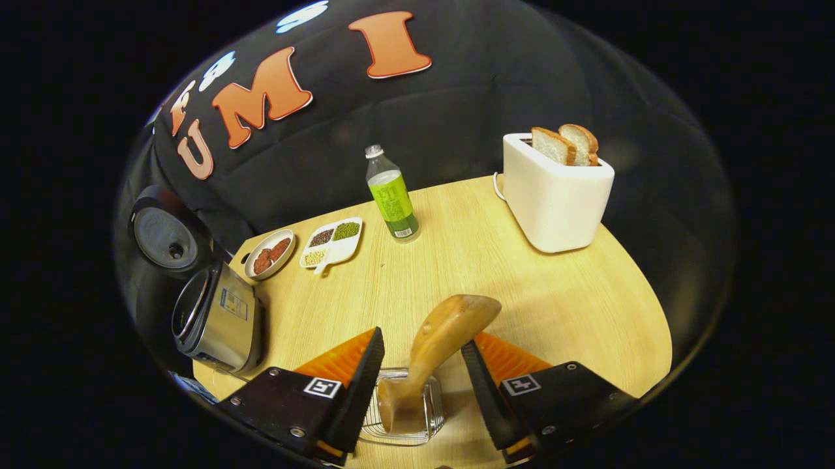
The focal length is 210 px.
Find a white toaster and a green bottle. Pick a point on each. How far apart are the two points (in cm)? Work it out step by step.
White toaster: at (554, 195), depth ≈ 21.2 cm
Green bottle: at (391, 195), depth ≈ 32.2 cm
Gap across the image ≈ 20.9 cm
Depth gap = 32.2 − 21.2 = 11.0 cm
Distance = √(gap across the image² + depth gap²) = √(20.9² + 11.0²) = 23.6 cm
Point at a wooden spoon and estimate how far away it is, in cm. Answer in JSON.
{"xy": [450, 329], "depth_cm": 11.1}
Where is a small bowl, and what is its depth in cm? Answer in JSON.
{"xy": [268, 254], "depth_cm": 48.2}
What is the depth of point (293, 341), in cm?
26.8
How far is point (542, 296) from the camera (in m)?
0.238
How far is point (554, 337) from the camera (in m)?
0.188
